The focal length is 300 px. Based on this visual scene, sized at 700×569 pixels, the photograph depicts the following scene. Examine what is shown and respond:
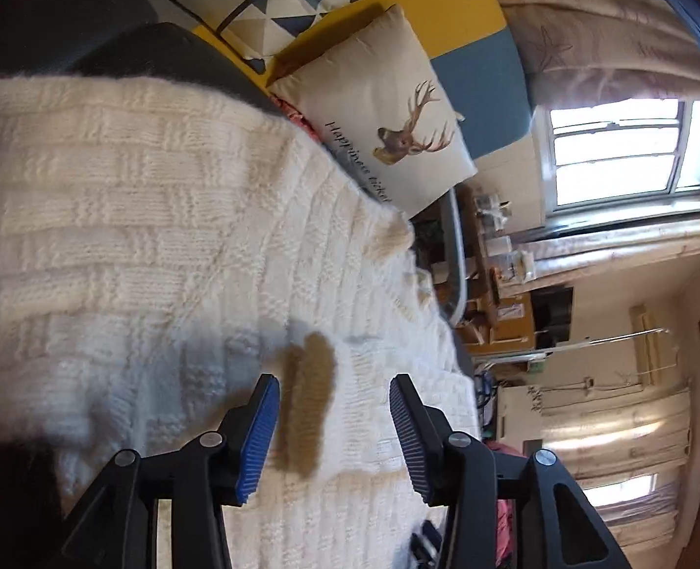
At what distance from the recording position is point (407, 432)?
91 millimetres

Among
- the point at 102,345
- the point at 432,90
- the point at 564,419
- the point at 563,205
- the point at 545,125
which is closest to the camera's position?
the point at 102,345

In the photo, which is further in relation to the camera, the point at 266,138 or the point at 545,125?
the point at 545,125

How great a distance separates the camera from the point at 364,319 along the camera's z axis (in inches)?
8.20

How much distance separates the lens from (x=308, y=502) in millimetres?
127

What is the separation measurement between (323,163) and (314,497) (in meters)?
0.194

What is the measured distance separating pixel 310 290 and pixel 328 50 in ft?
1.796

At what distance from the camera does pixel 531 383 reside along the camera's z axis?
2.467 metres

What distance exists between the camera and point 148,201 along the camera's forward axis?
8.4 cm

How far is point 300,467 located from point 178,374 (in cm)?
8.1

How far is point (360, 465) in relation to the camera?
166 mm

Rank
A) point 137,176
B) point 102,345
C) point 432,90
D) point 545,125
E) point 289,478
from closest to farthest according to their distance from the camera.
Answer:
point 102,345 → point 137,176 → point 289,478 → point 432,90 → point 545,125

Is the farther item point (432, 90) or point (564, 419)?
point (564, 419)

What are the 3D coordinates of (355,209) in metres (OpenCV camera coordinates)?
(0.004, -0.053, 0.209)

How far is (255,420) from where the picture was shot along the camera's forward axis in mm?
81

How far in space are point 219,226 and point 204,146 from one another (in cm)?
3.5

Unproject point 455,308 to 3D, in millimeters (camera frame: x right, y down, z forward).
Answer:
(255, 56, 695)

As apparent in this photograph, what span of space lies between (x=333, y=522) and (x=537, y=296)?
2515 millimetres

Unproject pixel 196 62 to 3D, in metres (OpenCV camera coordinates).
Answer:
(-0.088, -0.135, 0.125)

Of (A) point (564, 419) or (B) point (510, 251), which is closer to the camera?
(B) point (510, 251)

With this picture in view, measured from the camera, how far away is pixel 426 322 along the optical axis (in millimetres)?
328

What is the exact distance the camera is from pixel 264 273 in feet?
0.436

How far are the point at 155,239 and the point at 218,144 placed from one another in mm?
53
